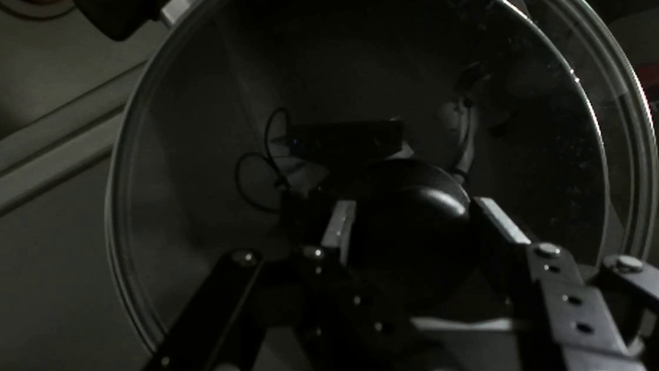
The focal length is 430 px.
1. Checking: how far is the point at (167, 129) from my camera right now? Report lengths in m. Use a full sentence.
Relative to the camera, the point at (167, 129) sits at a depth of 0.206 m.
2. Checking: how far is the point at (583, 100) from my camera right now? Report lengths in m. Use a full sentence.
Relative to the camera, the point at (583, 100) sits at a depth of 0.192 m.
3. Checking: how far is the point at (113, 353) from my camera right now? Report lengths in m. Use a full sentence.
Relative to the camera, the point at (113, 353) sits at a depth of 0.322 m.
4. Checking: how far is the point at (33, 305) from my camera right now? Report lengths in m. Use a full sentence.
Relative to the camera, the point at (33, 305) sits at a depth of 0.314 m.
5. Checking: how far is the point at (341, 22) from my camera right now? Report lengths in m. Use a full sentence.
Relative to the camera, the point at (341, 22) sits at a depth of 0.201 m.
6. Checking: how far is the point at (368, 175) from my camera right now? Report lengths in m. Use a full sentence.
Relative to the camera, the point at (368, 175) sits at a depth of 0.169 m.
